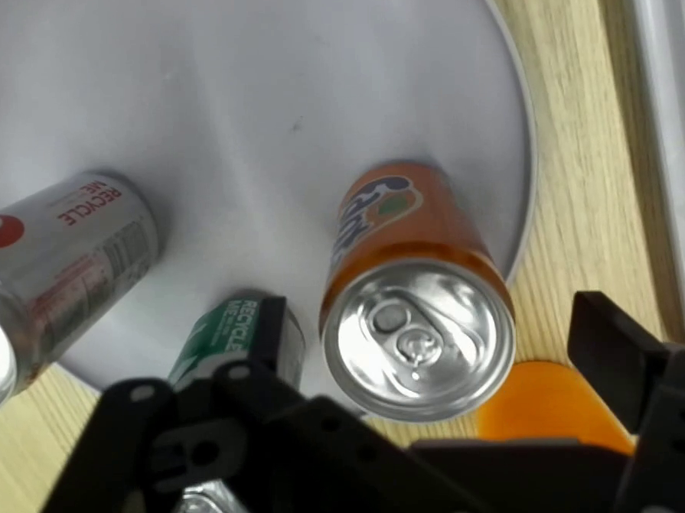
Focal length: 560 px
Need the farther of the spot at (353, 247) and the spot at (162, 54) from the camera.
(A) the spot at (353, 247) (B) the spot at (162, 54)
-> B
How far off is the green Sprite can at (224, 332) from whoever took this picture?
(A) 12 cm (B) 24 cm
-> B
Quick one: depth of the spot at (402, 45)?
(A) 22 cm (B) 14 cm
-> A
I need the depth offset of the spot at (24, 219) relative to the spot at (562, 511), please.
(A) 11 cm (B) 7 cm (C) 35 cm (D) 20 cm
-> A
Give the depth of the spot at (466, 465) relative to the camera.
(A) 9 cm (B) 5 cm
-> A
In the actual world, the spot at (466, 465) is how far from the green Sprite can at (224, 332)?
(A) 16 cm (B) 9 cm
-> A
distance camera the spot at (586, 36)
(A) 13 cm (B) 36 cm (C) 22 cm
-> C
